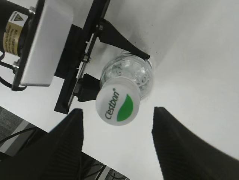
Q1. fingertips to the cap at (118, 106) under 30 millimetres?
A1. yep

